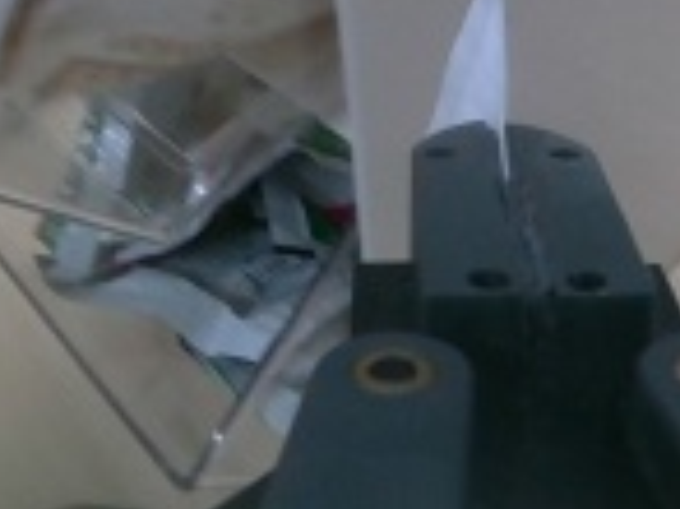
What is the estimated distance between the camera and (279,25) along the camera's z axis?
0.169 m

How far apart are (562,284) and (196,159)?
0.113 meters

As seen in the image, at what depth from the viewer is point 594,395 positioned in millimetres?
82

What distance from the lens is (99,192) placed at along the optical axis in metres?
0.169

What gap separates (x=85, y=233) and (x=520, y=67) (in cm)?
12.6

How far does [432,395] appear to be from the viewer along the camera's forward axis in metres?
0.069

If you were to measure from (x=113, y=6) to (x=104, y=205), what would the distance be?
0.039 m

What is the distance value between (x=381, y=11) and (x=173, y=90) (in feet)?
0.122

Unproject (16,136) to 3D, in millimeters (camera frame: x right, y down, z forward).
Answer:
(-47, -17, 148)

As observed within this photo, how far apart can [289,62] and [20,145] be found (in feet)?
0.167

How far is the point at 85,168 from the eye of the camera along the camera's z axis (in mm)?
164

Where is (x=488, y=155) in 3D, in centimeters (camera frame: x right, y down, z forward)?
(1.6, -1.1, 10.9)

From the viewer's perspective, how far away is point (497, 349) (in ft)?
0.268

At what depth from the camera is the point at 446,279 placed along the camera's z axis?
8.3cm

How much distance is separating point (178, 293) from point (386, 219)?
81 mm

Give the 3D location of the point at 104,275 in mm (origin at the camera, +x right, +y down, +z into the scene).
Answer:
(-59, 5, 260)

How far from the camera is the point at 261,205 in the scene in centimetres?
25.7

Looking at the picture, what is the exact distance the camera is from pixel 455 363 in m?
0.073
